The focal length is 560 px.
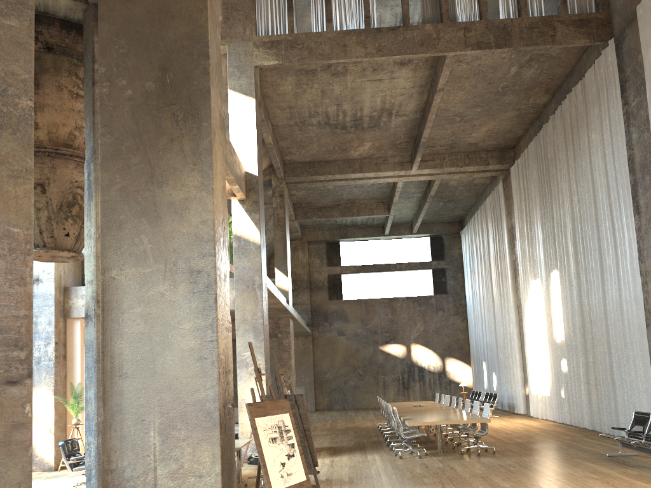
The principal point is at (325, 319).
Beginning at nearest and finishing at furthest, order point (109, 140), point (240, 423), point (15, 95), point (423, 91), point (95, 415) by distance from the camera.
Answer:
point (15, 95) < point (109, 140) < point (95, 415) < point (240, 423) < point (423, 91)

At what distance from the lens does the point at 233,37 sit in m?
12.7

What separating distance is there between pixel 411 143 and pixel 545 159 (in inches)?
176

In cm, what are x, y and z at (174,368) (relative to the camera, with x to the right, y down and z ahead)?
(-138, 44, 509)

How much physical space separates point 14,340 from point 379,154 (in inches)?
658

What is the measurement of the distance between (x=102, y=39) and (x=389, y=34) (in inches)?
345

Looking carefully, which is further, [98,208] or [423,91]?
[423,91]

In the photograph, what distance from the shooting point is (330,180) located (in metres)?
20.5

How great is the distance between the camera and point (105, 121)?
5.35 metres

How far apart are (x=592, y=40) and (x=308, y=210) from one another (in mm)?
14624

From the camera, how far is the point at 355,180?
20.5m

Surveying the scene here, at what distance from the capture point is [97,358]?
625cm

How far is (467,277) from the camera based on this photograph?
27.1 meters

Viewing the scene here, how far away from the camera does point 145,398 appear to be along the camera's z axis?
507 centimetres

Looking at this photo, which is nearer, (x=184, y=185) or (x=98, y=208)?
(x=184, y=185)

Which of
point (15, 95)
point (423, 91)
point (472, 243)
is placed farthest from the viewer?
point (472, 243)

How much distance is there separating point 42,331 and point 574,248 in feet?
42.6

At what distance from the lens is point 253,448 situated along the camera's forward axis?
11.8m

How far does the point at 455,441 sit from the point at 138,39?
11155 mm

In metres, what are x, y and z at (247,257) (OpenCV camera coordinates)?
(-1.70, -1.35, 12.18)

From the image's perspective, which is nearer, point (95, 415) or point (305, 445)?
point (95, 415)

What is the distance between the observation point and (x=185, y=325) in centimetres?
513

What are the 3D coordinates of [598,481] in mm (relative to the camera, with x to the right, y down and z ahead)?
(4050, 2401, 8287)
